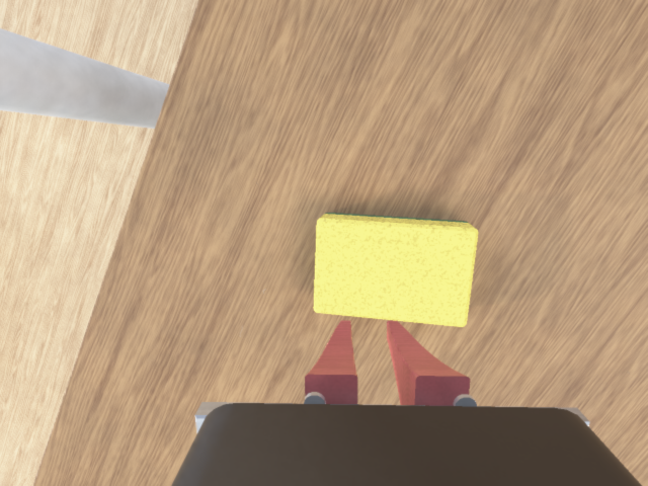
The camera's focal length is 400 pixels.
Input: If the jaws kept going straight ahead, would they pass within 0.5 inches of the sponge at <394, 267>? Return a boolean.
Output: false
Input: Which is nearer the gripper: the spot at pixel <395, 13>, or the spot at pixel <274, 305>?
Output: the spot at pixel <274, 305>
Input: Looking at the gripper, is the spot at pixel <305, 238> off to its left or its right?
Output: left
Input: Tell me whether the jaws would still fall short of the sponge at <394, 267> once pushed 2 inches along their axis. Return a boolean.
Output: true
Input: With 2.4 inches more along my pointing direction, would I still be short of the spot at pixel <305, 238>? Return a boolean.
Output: true
